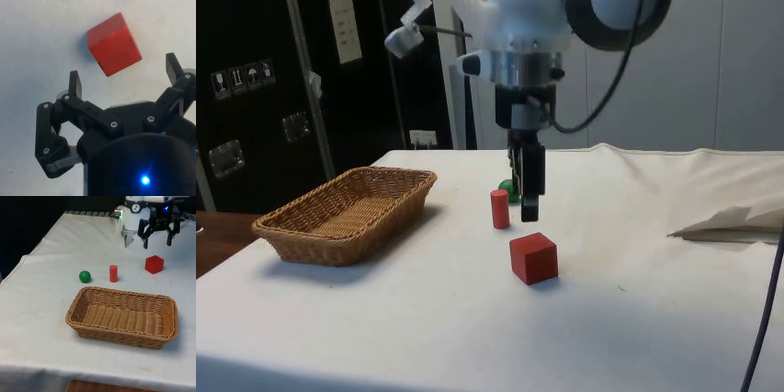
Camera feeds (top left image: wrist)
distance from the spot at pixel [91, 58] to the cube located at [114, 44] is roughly 7.2 cm
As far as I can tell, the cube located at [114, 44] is 29.0 cm from the camera.
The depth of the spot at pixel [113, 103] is 40.3 cm.
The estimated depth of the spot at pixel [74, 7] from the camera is 31.5 cm.
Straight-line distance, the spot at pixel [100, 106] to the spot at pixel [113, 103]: 2.1 cm.
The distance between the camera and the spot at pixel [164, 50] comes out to 35.3 cm.
